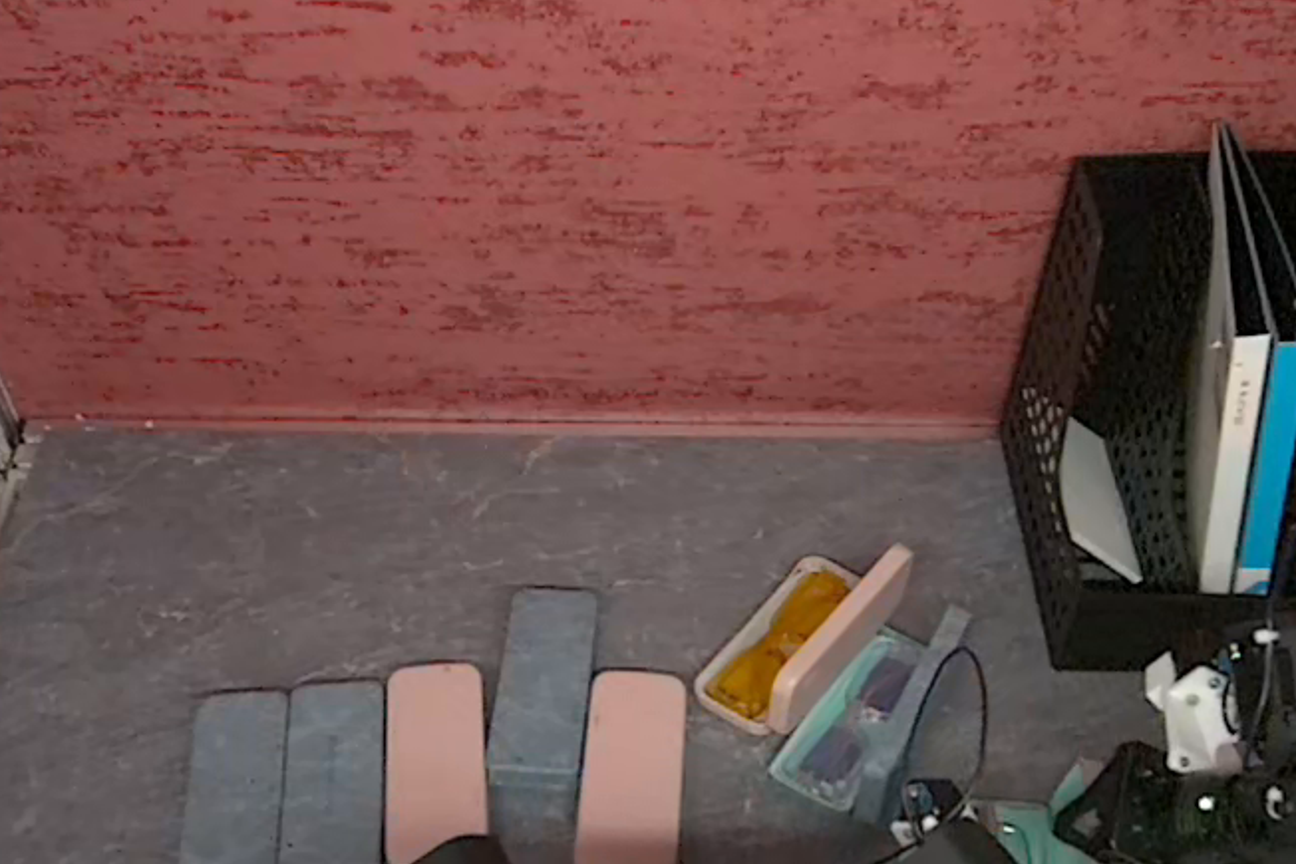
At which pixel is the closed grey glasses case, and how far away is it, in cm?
(239, 741), 99.9 cm
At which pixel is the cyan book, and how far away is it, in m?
(1277, 503), 0.962 m
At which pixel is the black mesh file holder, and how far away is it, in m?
(1098, 433), 1.219 m
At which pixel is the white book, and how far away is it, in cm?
(1229, 394), 89.7 cm
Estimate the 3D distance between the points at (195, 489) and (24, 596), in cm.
16.0
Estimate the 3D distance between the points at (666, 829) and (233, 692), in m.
0.33
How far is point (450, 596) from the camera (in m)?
1.12
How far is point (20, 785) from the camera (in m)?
1.01
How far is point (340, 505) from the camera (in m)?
1.19
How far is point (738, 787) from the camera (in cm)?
101.4
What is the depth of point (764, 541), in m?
1.17
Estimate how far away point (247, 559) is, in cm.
114.2
